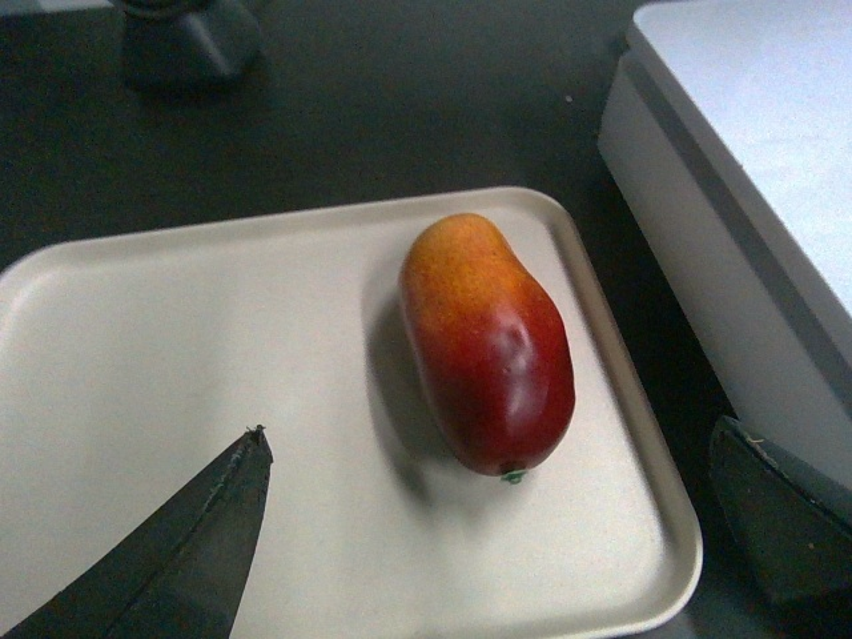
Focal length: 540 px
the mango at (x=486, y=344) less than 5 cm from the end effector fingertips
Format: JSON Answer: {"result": false}
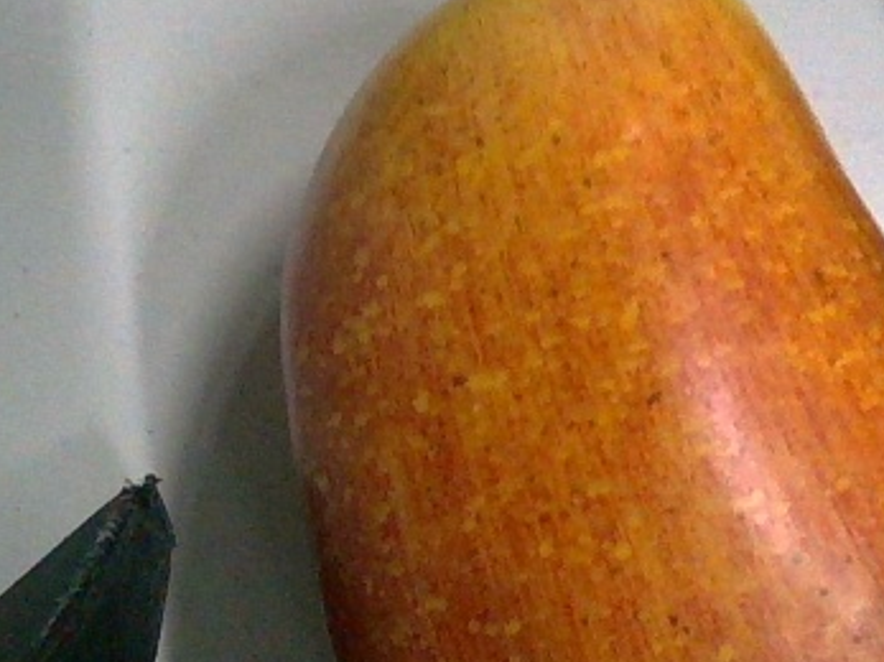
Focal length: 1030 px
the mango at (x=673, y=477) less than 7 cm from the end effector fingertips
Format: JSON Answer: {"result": true}
